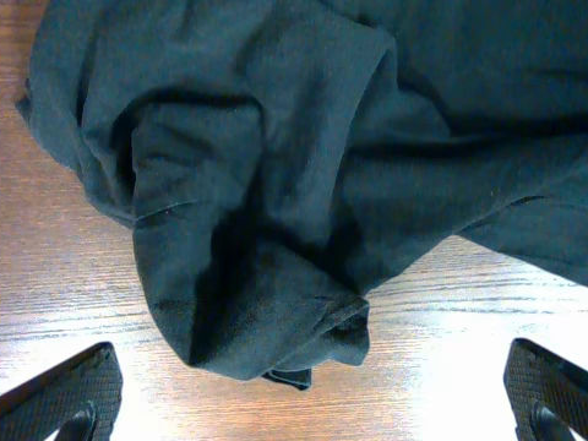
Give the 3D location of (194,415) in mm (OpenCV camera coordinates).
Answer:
(-73, 143, 293)

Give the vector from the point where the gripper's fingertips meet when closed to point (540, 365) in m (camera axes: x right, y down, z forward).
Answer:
(0.046, -0.004, -0.017)

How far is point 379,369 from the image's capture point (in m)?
0.283

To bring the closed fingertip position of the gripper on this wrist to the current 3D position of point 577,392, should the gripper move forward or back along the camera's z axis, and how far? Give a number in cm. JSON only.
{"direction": "back", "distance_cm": 2.8}

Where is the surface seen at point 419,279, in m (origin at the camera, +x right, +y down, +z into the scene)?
(0.084, 0.040, 0.262)

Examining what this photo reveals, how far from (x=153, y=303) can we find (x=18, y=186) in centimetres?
12.3

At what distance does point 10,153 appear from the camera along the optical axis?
0.237 m

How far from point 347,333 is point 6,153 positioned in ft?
0.730

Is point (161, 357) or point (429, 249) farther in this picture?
point (161, 357)

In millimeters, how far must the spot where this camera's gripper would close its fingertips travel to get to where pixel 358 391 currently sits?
218

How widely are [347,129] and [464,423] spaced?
242 millimetres

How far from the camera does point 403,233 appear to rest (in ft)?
0.771

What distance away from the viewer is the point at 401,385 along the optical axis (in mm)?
287

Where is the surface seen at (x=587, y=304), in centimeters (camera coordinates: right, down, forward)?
(20.8, 5.9, 26.8)

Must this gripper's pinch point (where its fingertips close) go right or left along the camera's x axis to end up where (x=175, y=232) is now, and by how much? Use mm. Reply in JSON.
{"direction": "left", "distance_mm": 63}

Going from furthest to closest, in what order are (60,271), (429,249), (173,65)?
1. (60,271)
2. (429,249)
3. (173,65)

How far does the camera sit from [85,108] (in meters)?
0.207

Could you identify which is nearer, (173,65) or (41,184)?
(173,65)

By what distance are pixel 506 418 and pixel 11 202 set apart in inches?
14.78

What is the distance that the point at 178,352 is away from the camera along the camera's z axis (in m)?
0.195

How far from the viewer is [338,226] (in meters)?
0.243

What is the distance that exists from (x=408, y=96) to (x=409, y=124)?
0.052 ft

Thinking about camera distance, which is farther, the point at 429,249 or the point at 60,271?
the point at 60,271

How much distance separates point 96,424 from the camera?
8.7 cm

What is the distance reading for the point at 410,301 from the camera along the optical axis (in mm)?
267

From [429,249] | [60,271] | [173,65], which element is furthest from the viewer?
[60,271]

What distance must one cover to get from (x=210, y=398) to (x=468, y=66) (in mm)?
278
